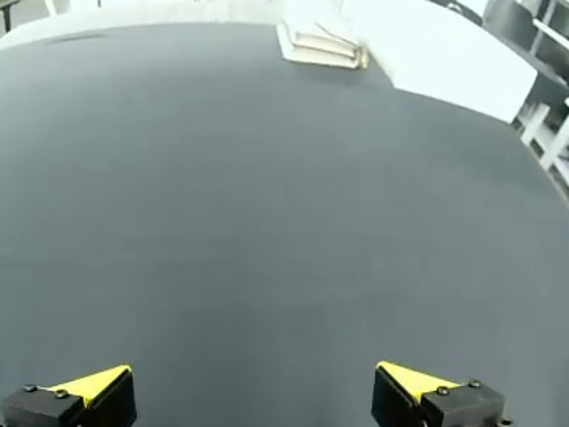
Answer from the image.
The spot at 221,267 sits 0.259 m from the camera.
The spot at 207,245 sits 0.271 m from the camera.
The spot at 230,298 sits 0.243 m from the camera.
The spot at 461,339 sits 0.251 m from the camera.
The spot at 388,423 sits 0.089 m from the camera.
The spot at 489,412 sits 0.061 m from the camera.
